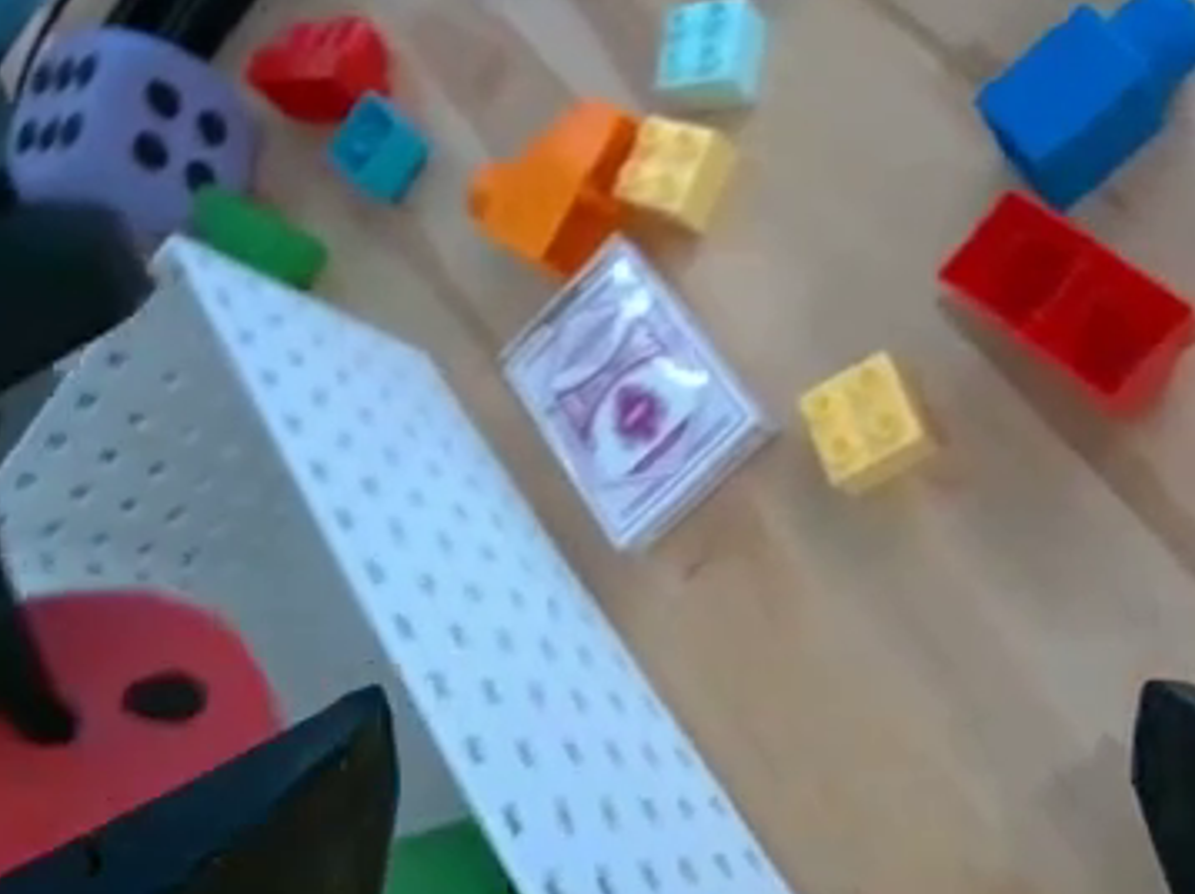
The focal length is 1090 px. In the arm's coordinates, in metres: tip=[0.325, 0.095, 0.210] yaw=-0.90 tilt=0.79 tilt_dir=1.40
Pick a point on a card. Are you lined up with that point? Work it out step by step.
Card: at (632, 405)
Spot straight below the gripper: (1186, 770)
Gap right in the image ≈ -0.162 m
Gap up in the image ≈ 0.124 m
Image right, in the arm's axes = (cos(yaw), sin(yaw)) = (cos(-0.90), sin(-0.90)) = (0.622, -0.783)
Image up, in the arm's axes = (-sin(yaw), cos(yaw)) = (0.783, 0.622)
Move = gap right · image right + gap up · image up = -0.162 · (0.622, -0.783) + 0.124 · (0.783, 0.622) = (-0.004, 0.204) m
New position = tip + move = (0.325, 0.095) + (-0.004, 0.204) = (0.321, 0.299) m
Distance to move = √((-0.004)² + 0.204²) = 0.204 m
Lined up (within 0.02 m)? 0.204 ≥ 0.02, so no
